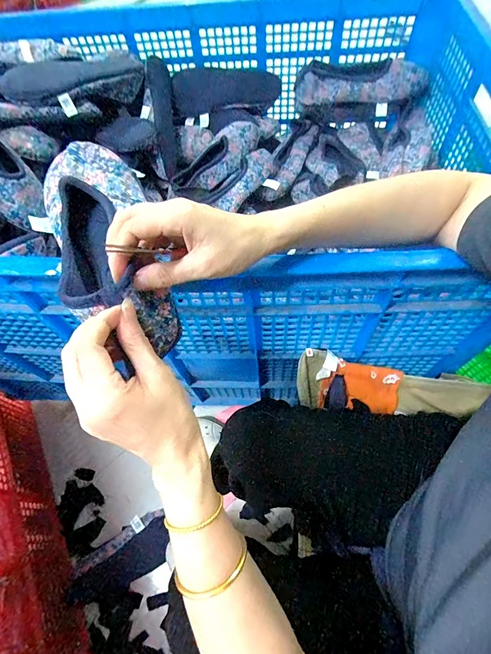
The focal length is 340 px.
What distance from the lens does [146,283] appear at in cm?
27.8

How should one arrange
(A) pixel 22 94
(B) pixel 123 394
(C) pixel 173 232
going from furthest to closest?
(A) pixel 22 94, (C) pixel 173 232, (B) pixel 123 394

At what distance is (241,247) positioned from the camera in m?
0.274

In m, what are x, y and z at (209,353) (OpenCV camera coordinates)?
(-0.059, 0.043, 0.554)

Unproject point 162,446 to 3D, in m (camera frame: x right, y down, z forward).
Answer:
(-0.057, 0.082, 0.233)

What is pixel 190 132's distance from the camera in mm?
822

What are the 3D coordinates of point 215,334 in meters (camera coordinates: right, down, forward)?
(-0.044, 0.011, 0.497)

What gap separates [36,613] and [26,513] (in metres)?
0.184

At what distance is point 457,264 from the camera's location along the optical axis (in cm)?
33.0

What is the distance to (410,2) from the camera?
0.689 meters

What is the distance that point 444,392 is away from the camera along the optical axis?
522 millimetres

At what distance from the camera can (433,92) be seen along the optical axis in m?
0.713

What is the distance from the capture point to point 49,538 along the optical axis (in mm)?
734

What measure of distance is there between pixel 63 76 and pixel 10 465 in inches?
32.88

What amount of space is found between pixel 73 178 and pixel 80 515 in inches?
31.82

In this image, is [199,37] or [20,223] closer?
[20,223]

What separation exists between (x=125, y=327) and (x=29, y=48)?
0.807 meters

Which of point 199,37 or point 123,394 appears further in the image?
point 199,37

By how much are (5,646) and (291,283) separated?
68.9cm

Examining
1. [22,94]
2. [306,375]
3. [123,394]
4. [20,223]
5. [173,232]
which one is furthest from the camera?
[22,94]

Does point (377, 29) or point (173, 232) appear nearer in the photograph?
point (173, 232)

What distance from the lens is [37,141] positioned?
637 millimetres

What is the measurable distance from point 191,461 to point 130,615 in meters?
0.697
